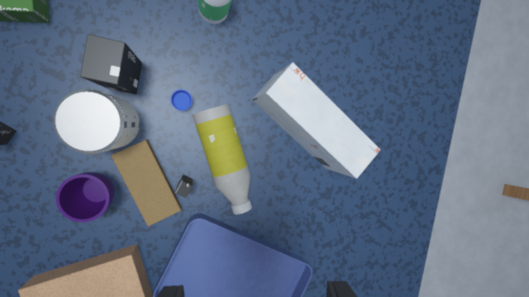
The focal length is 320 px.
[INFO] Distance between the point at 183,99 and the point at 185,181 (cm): 13
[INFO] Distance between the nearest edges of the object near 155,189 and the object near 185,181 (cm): 1
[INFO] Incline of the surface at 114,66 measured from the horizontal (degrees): 0
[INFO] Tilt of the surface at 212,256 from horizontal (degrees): 0
